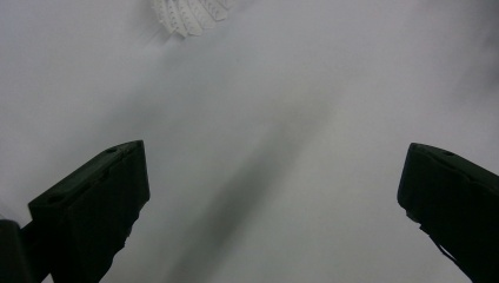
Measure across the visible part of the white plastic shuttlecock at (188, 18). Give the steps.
Real span: about 4.9 cm
Edges: (159, 18), (224, 18)
Span in pixels = 224 - 159 = 65 px
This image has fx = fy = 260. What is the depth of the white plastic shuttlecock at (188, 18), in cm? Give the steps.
Distance from the camera = focal length * real span / span in pixels = 260 * 4.9 / 65 = 19.6 cm
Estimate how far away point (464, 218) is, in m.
0.07
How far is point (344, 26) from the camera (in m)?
0.21
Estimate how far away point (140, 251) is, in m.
0.17
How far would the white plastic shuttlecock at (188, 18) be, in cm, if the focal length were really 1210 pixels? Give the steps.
Distance from the camera = focal length * real span / span in pixels = 1210 * 4.9 / 65 = 91.2 cm
